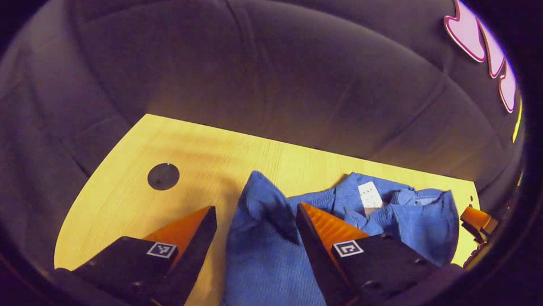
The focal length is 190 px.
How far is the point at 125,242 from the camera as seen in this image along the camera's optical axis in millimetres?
62

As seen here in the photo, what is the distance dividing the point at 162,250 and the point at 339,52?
24.0 centimetres

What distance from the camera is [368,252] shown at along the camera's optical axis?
0.225 feet

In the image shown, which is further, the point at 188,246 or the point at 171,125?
the point at 171,125

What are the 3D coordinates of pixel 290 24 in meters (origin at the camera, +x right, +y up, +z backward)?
(0.023, 0.145, -0.139)

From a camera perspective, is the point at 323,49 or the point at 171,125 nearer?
the point at 323,49

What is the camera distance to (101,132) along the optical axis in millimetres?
334

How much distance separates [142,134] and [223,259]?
34.1cm

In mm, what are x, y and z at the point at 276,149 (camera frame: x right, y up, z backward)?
(10, 7, -364)

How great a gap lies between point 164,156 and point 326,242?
346 millimetres

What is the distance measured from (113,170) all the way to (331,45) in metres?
0.444

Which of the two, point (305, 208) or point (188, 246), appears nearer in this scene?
point (188, 246)

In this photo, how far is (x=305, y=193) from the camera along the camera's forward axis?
12.24 inches

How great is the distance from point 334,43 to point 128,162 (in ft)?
1.380

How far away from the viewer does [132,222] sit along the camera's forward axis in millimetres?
222

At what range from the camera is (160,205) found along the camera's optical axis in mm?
261

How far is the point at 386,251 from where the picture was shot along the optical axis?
65 millimetres

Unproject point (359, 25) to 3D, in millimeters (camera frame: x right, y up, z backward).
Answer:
(93, 142, -124)

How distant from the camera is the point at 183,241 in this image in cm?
8.6

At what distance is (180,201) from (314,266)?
0.840ft

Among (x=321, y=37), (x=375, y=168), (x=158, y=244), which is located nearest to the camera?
(x=158, y=244)

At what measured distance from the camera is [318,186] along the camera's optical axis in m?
0.324

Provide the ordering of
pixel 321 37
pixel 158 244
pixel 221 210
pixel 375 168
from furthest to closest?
pixel 375 168, pixel 221 210, pixel 321 37, pixel 158 244
